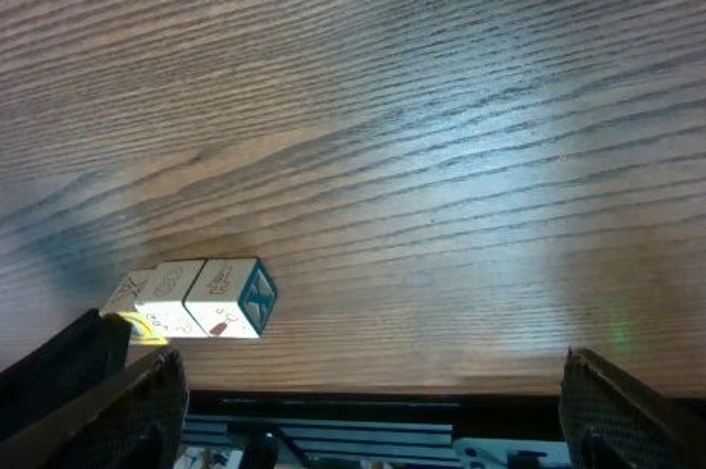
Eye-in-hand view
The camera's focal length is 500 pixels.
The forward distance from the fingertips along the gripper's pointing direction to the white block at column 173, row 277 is 14.5 cm.
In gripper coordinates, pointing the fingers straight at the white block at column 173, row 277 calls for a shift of 10.5 cm left and 7.7 cm down.
